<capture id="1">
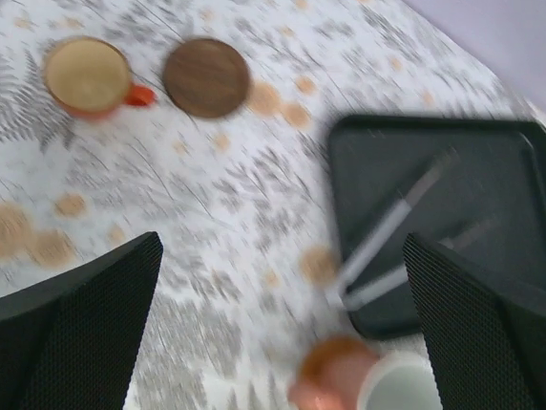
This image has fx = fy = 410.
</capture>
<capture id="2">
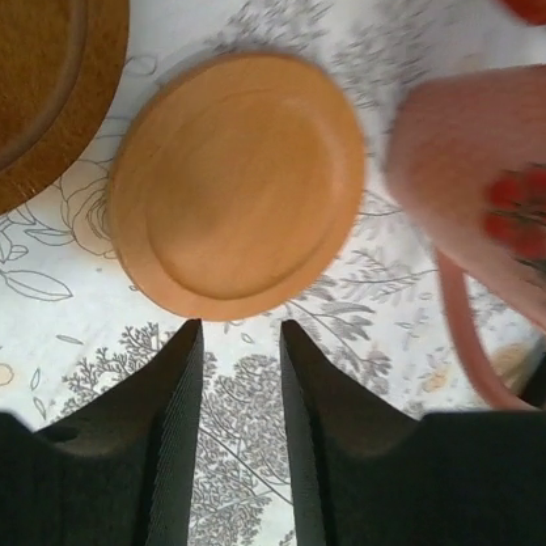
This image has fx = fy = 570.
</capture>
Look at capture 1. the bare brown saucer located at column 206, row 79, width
88 mm

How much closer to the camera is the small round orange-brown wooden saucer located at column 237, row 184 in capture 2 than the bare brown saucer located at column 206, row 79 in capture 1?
231 mm

